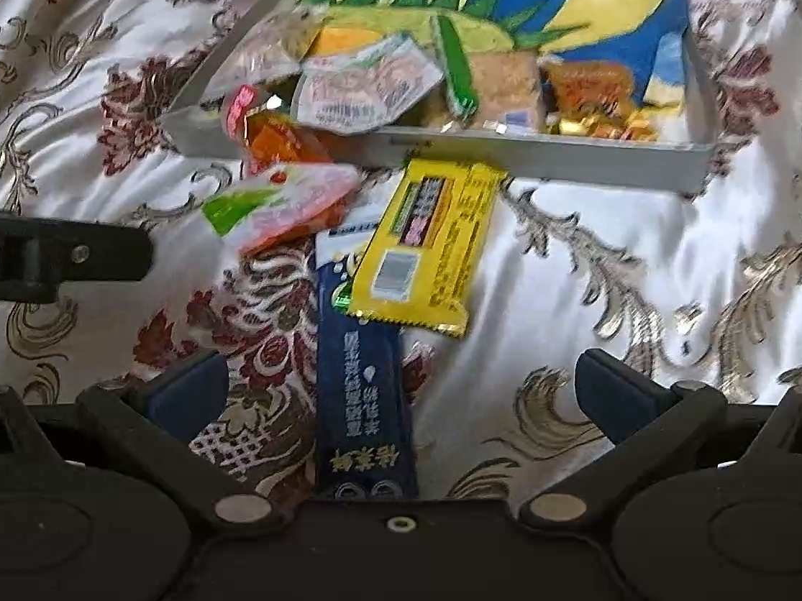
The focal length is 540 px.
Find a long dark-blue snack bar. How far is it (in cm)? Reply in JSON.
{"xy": [362, 369], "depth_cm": 23.4}
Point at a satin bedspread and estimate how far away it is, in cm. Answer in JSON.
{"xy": [720, 246], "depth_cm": 24.2}
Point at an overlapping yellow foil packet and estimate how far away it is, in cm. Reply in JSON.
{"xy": [432, 243], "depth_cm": 25.1}
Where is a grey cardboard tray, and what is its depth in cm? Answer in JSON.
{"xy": [576, 160], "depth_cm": 27.6}
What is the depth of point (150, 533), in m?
0.048
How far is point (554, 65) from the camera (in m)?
0.353
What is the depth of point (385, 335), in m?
0.243
